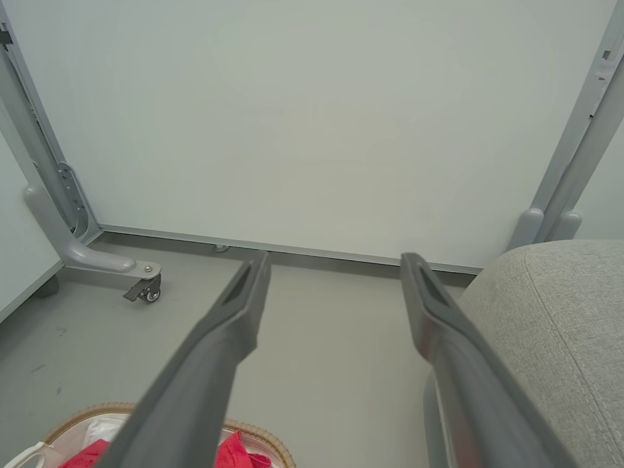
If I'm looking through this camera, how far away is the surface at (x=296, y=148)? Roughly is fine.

60 centimeters or so.

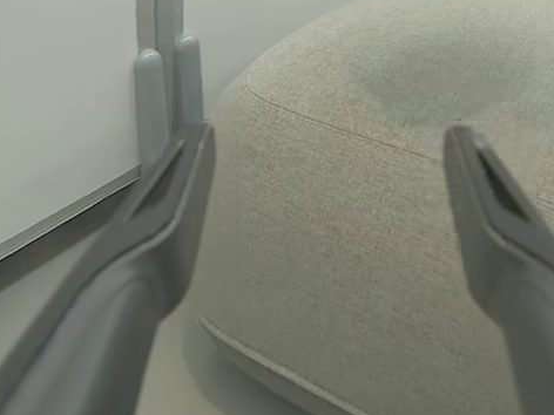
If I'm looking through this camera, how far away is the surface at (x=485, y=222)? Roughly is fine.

9 centimeters or so.

